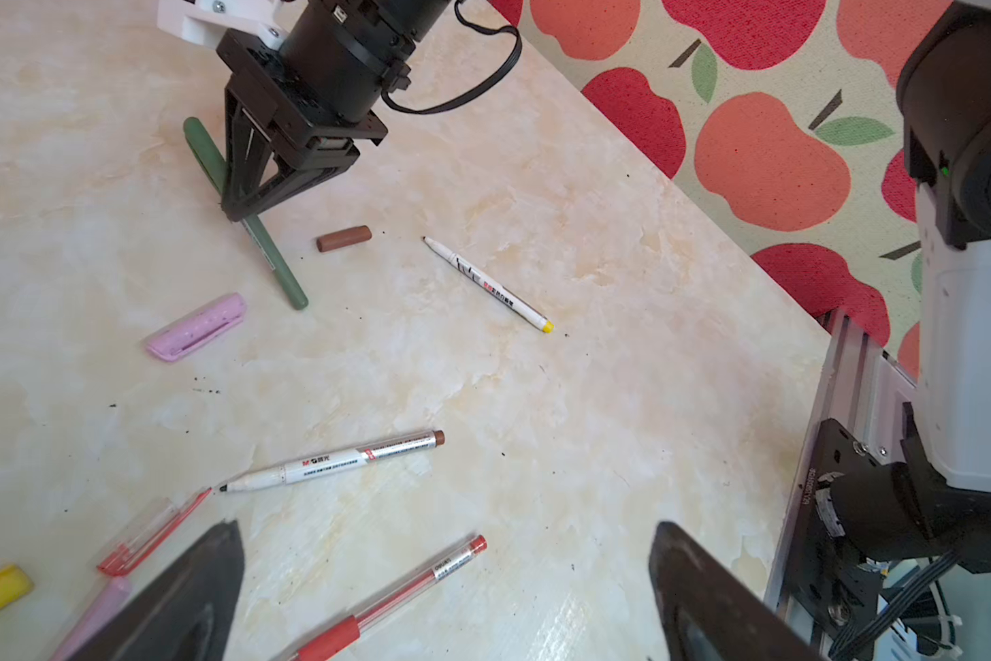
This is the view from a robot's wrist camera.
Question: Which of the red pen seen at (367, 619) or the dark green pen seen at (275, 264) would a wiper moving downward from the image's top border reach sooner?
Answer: the dark green pen

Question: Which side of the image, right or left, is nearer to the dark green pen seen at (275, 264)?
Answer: left

